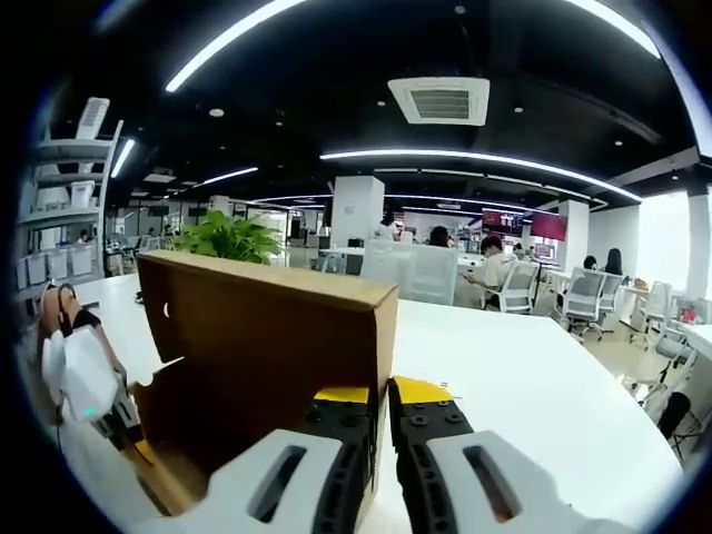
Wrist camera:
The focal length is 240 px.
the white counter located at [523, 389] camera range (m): 0.37
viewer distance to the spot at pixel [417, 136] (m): 3.07
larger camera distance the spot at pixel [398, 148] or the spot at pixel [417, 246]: spot at pixel [398, 148]
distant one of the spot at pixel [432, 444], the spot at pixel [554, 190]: spot at pixel [554, 190]
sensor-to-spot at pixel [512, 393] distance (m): 0.36
